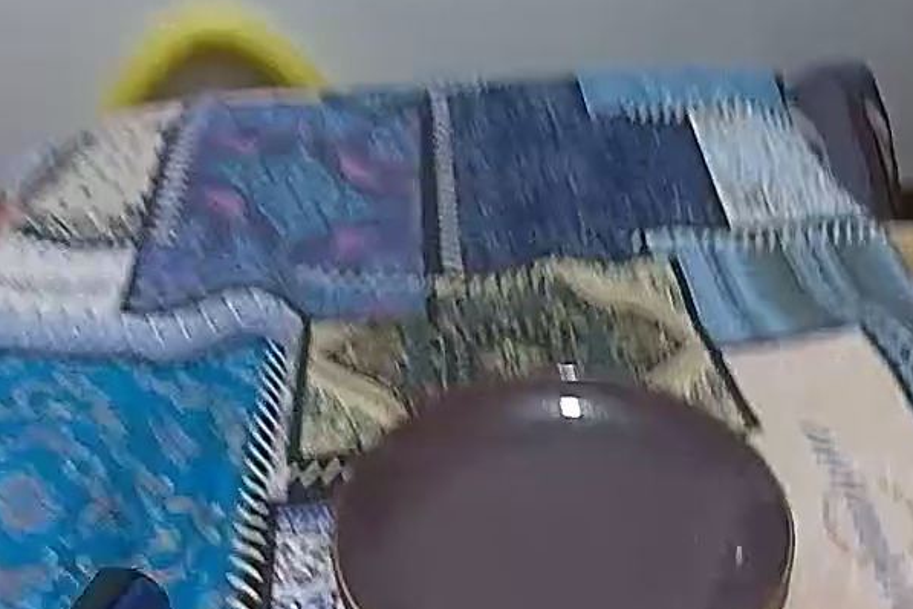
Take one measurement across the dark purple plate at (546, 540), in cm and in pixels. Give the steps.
Real size ≈ 19.2 cm
Edges: (335, 516), (789, 571)
Size in pixels = sqrt((789 - 335)^2 + (571 - 516)^2) = 457 px
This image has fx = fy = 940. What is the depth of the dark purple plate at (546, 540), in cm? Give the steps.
Depth = focal length * real size / size in pixels = 940 * 19.2 / 457 = 39.5 cm
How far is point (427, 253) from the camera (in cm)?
62.6
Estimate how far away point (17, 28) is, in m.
1.212
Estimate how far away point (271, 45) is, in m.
1.361
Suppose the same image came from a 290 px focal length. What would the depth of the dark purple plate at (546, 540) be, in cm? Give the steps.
Depth = focal length * real size / size in pixels = 290 * 19.2 / 457 = 12.2 cm
